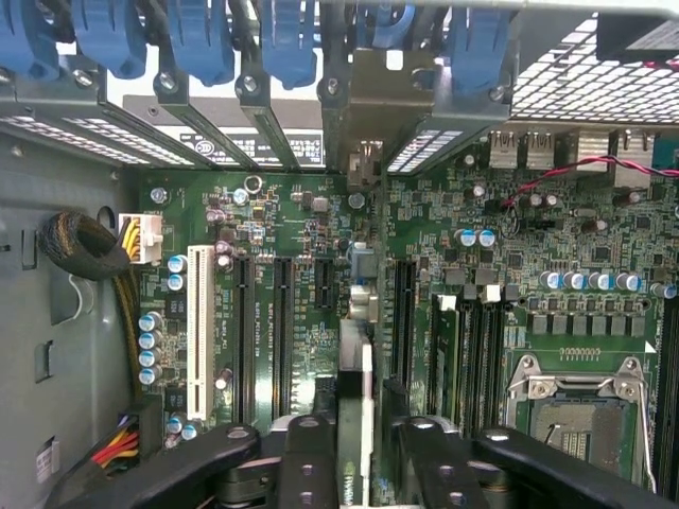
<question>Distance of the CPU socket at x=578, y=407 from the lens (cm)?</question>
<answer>21.9 centimetres</answer>
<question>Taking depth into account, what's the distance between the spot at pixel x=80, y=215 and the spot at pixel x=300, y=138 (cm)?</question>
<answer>9.0 centimetres</answer>
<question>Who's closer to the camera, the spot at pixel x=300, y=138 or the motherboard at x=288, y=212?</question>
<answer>the spot at pixel x=300, y=138</answer>
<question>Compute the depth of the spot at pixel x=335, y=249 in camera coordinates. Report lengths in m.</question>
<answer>0.214 metres</answer>
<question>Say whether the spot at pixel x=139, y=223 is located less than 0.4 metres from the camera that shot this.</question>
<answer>yes</answer>
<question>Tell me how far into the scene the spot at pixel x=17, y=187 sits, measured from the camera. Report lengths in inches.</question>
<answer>5.5 inches</answer>
